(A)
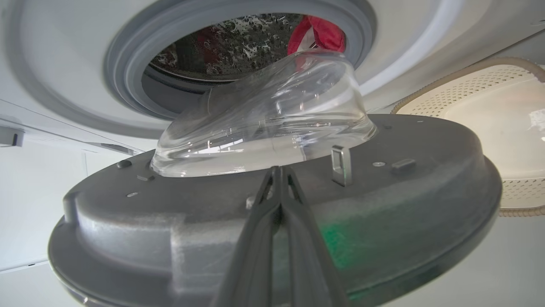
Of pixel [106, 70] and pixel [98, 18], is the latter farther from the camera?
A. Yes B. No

B

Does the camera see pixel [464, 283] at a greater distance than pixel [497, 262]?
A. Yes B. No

A

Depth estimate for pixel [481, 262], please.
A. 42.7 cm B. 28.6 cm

A

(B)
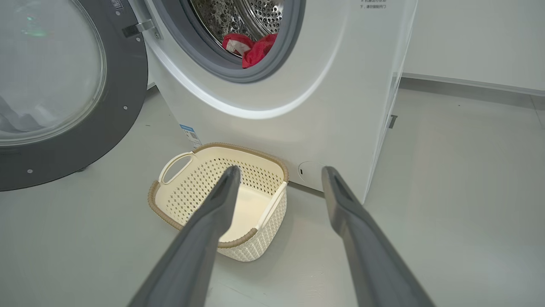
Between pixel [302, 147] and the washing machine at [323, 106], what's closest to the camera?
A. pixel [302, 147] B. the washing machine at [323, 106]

B

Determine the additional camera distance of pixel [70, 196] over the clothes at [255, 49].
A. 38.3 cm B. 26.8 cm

B

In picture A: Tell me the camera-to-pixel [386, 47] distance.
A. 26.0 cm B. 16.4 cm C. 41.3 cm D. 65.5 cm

A

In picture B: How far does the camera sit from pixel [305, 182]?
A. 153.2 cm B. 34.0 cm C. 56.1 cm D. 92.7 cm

C

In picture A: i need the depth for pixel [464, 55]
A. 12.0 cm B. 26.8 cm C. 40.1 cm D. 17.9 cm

B

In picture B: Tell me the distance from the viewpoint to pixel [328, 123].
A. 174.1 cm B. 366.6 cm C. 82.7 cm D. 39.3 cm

D

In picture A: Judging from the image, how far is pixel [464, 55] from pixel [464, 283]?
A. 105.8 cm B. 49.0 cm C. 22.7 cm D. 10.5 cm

B

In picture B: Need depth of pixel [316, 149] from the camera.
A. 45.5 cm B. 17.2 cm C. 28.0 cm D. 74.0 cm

A

